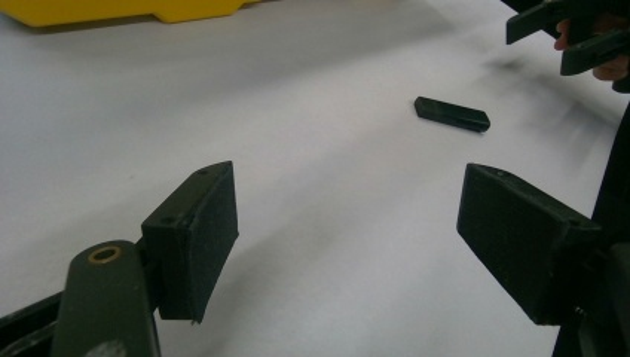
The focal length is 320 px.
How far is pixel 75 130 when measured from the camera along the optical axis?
0.465 feet

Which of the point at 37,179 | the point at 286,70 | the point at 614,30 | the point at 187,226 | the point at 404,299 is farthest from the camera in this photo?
the point at 614,30

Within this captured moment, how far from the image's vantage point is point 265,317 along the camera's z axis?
0.126m

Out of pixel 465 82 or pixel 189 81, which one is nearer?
pixel 189 81

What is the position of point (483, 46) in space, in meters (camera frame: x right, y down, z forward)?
(0.188, -0.147, 0.357)

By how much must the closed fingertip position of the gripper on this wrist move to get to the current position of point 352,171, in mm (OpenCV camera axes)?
(12, -6, 74)

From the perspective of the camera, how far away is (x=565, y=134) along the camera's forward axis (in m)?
0.306

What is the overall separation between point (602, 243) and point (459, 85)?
0.820 feet

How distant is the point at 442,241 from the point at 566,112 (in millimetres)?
268

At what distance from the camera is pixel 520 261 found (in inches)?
3.18

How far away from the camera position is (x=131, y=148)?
14.6cm

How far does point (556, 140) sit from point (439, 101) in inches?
5.43

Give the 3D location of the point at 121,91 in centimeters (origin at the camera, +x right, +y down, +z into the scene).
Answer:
(-9.8, -4.4, 16.1)

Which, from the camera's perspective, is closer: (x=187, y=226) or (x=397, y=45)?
(x=187, y=226)

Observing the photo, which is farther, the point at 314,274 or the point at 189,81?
the point at 189,81

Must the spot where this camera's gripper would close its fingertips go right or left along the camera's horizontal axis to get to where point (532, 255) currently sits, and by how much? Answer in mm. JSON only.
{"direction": "right", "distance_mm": 43}

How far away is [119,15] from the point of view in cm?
17.7

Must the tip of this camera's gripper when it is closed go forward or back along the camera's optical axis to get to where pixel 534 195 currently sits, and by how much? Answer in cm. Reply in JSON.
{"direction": "back", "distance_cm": 3.1}

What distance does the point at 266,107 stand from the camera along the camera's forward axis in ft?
0.624

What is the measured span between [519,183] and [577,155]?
274 mm

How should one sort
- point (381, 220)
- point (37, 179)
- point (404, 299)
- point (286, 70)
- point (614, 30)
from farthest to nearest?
1. point (614, 30)
2. point (286, 70)
3. point (381, 220)
4. point (404, 299)
5. point (37, 179)

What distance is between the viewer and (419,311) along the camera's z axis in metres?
0.151

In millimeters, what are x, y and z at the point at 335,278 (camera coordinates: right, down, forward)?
(9, 45, 145)

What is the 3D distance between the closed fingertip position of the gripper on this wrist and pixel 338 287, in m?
0.056

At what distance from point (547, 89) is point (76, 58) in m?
0.422

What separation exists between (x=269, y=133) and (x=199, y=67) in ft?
0.194

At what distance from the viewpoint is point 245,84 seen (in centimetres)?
19.5
